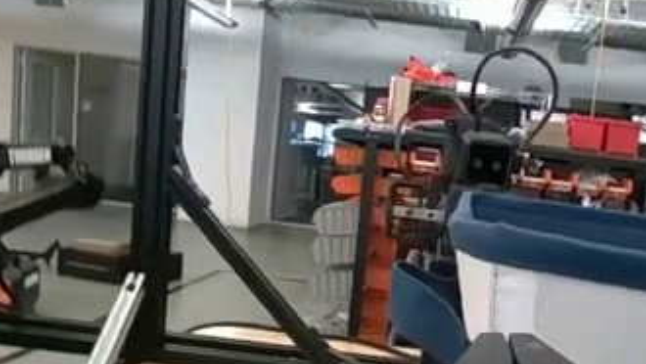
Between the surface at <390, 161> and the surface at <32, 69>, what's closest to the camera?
The surface at <390, 161>.

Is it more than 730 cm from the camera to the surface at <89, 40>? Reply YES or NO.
NO.

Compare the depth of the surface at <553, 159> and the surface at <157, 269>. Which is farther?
The surface at <553, 159>.

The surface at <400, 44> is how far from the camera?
436 cm.

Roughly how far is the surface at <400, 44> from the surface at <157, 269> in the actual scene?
382 cm.

